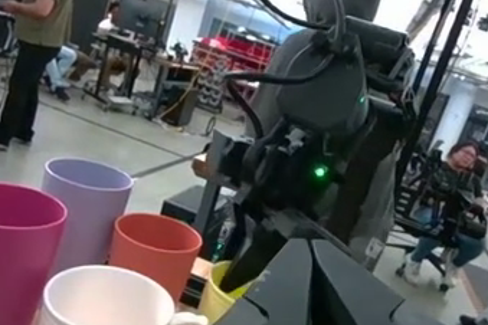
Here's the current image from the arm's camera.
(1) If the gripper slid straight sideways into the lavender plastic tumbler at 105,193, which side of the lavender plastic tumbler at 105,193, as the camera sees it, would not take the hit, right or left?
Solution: left
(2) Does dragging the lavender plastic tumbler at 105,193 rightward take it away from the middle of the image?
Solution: no
